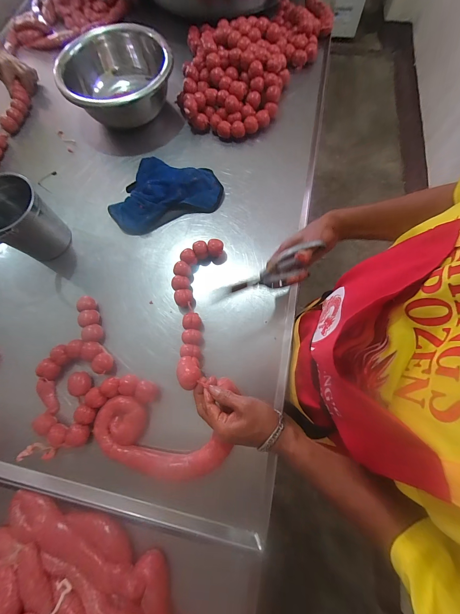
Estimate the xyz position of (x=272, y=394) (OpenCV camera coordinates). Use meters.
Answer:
(0.077, 0.159, 0.455)

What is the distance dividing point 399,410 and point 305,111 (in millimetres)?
819

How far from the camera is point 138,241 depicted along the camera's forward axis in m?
0.582

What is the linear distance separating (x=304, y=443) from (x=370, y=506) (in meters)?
0.089

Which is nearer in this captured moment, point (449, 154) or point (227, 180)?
point (227, 180)

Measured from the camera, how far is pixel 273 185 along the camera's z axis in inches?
25.54

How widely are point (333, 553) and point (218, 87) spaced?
5.649ft

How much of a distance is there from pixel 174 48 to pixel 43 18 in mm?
479

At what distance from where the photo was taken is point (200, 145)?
2.175 ft

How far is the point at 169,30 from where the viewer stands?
0.880 m

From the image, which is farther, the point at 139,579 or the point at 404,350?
the point at 139,579

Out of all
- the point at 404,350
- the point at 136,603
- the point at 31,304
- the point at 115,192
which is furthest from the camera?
the point at 115,192

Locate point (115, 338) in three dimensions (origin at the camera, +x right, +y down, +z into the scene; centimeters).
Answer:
(-23.9, 6.4, 52.1)

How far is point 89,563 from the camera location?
0.389m

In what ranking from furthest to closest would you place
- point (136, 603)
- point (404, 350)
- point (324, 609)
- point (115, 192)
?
point (324, 609), point (115, 192), point (136, 603), point (404, 350)

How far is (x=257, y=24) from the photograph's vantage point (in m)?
0.653

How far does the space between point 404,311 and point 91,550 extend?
1.839ft

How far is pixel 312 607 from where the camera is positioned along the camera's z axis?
1.008 meters

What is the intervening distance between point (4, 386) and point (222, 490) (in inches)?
18.78

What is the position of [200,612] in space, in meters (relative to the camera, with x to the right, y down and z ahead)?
(-0.053, 0.553, 0.453)

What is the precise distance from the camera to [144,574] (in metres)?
0.375

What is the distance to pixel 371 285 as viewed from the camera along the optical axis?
27.3 centimetres

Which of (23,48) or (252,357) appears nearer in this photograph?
(252,357)
